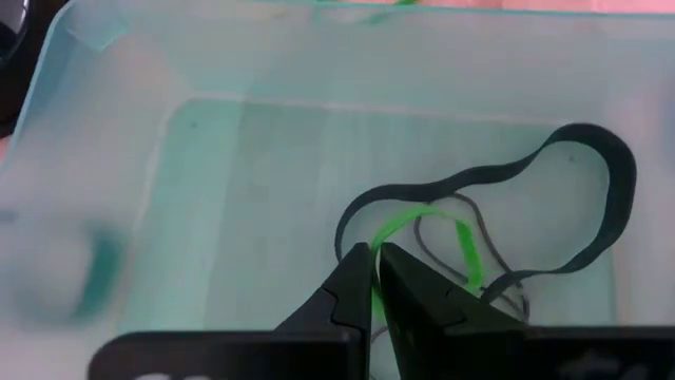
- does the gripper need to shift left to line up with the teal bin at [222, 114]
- Yes
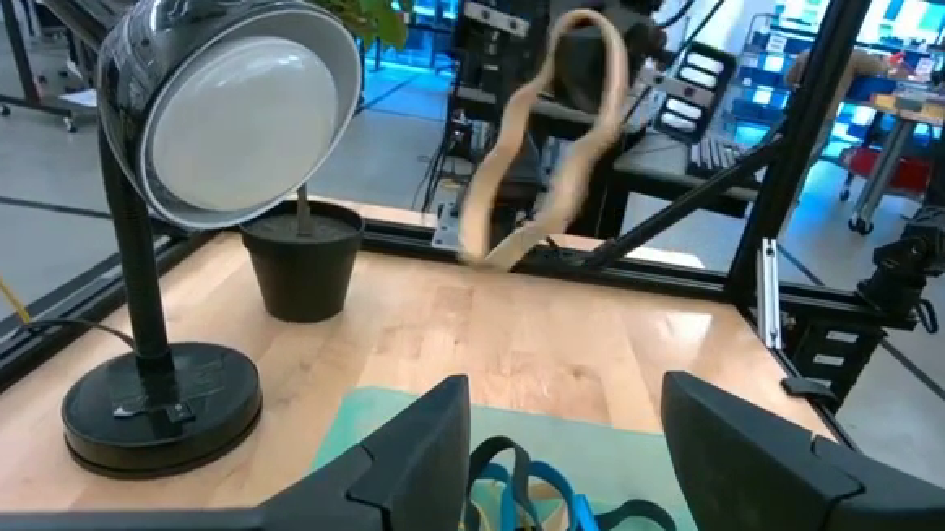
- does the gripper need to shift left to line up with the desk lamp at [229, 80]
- Yes
